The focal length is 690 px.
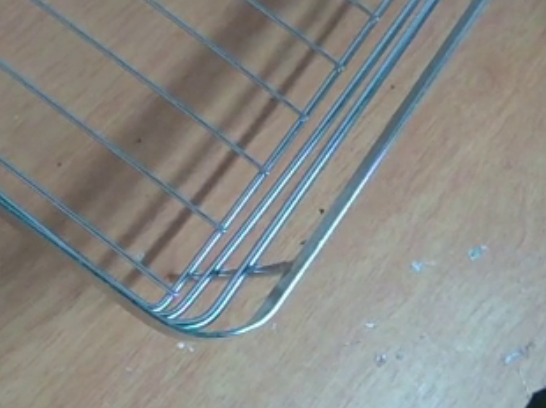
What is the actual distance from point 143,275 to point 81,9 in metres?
0.119

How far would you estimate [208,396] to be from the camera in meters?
0.266

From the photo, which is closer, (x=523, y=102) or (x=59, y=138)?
(x=59, y=138)

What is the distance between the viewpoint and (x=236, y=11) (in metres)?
0.311

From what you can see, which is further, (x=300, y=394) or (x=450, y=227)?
(x=450, y=227)

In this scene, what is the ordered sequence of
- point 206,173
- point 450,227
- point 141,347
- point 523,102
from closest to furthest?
point 141,347 < point 206,173 < point 450,227 < point 523,102

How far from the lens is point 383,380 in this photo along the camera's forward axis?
0.948 feet

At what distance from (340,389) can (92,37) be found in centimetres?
17.9

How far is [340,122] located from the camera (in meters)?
0.298

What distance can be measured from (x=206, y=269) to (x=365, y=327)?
0.231 feet

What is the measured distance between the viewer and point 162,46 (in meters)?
0.296

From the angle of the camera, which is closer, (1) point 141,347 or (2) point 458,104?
(1) point 141,347

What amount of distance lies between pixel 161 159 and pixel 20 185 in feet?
0.191

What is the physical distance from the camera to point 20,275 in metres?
0.255

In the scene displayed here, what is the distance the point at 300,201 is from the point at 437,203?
0.212 ft

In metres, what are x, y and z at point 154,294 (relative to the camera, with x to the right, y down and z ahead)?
(-0.047, 0.035, 0.269)

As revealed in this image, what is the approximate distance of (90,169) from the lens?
27.3cm

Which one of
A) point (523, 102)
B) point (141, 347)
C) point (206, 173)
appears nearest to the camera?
point (141, 347)

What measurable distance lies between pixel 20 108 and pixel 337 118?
13.7 centimetres

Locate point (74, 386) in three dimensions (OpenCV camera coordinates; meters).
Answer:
(-0.074, 0.068, 0.252)

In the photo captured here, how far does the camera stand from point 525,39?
35.5 centimetres

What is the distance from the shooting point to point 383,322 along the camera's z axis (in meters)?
0.295

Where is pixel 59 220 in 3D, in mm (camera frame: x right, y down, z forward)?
(-85, 7, 265)
